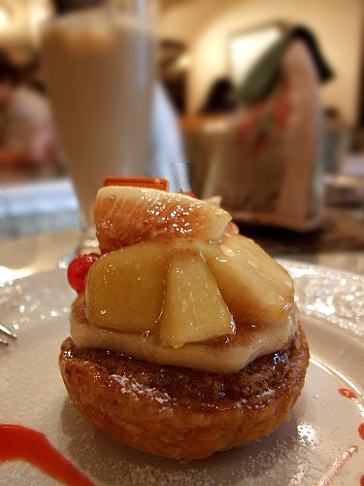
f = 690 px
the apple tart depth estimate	0.20 m
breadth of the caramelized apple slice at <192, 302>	0.02 m
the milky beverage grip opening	0.06 m
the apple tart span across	0.08 m
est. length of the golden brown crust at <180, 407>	0.07 m
